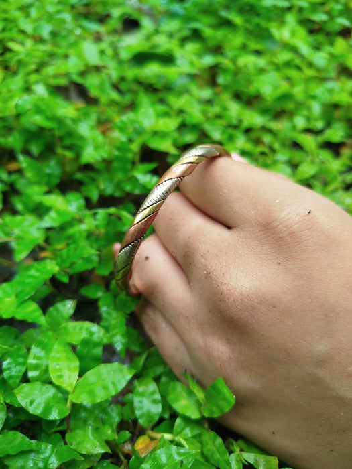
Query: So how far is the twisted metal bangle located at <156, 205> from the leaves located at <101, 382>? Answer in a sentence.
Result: Between the twisted metal bangle located at <156, 205> and the leaves located at <101, 382>, the distance is 7.2 cm.
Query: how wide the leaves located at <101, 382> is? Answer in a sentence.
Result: The estimated width of the leaves located at <101, 382> is 1.3 cm.
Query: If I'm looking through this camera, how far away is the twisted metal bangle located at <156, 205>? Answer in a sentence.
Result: In camera coordinates, the twisted metal bangle located at <156, 205> has a depth of 20.2 cm.
